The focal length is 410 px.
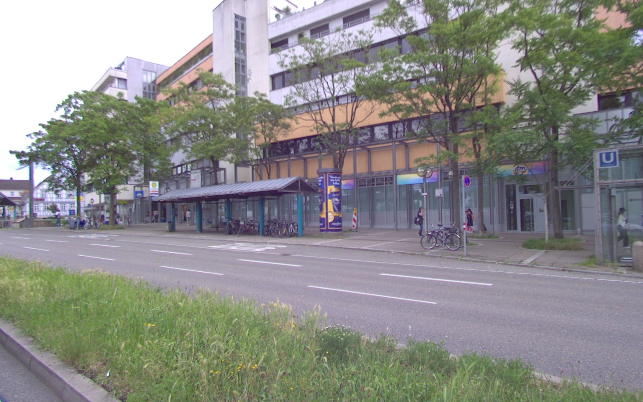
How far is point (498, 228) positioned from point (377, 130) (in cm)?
1265

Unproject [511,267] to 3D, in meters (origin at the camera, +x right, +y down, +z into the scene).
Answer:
(6.01, 2.05, 12.83)

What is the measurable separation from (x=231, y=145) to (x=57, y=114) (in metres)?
19.8

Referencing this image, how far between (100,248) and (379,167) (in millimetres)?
20755

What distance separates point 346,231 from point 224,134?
16704mm

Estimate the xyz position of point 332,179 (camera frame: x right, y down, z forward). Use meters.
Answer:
(0.66, -1.30, 25.22)

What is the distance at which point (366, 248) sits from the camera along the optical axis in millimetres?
19422

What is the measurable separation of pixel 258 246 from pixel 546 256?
1372cm

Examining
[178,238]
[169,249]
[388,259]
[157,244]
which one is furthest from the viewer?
[178,238]

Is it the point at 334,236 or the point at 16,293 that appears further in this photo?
the point at 334,236

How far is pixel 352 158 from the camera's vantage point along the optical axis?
3469 cm

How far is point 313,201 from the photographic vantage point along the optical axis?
1462 inches

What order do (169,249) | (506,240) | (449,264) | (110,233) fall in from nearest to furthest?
1. (449,264)
2. (169,249)
3. (506,240)
4. (110,233)

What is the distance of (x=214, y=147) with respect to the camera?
30797 millimetres

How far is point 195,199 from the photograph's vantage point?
113ft

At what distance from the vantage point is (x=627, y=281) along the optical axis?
10.1 metres

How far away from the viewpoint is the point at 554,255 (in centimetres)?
1535

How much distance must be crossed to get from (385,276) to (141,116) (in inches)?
1364

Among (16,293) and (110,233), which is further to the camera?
(110,233)

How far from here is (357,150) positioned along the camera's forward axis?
34.4m

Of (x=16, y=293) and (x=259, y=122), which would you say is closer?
(x=16, y=293)

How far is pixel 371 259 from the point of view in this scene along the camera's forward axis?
1588 cm

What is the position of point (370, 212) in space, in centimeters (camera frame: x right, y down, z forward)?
(397, 89, 3325)
